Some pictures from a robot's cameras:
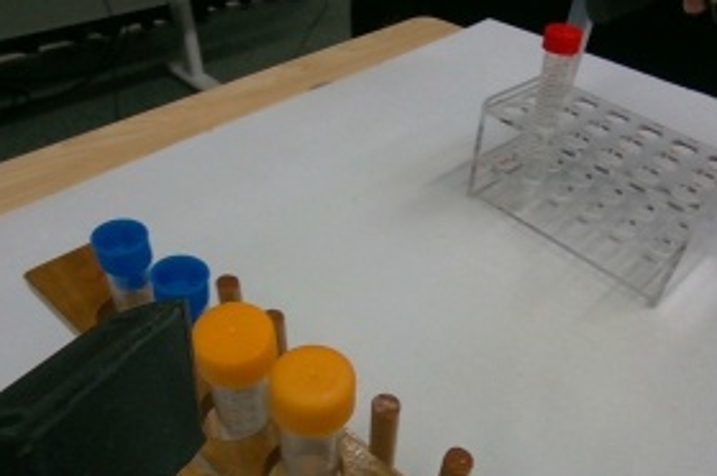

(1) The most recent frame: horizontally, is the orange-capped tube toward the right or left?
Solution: Left.
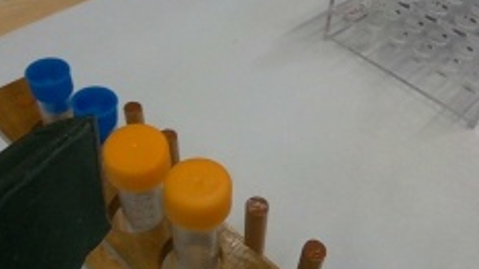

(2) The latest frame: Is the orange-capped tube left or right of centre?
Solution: Left.
